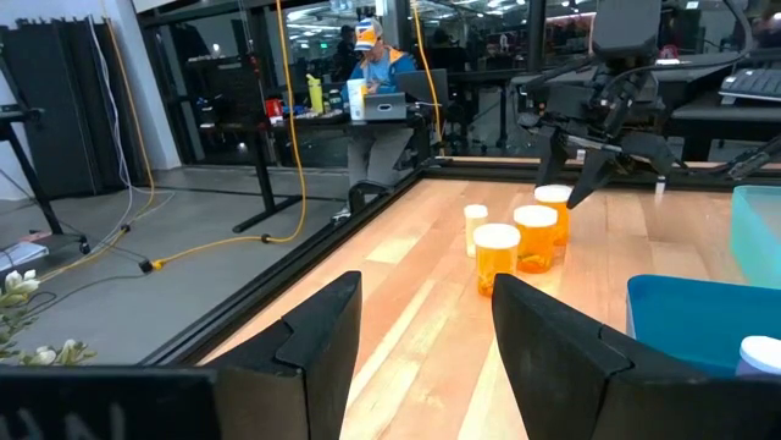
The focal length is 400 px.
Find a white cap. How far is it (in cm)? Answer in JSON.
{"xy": [535, 215], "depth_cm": 42.9}
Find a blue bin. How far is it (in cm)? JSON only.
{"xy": [692, 317], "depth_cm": 29.3}
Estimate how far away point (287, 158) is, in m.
4.023
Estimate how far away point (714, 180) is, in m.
0.621
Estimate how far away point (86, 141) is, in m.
3.732
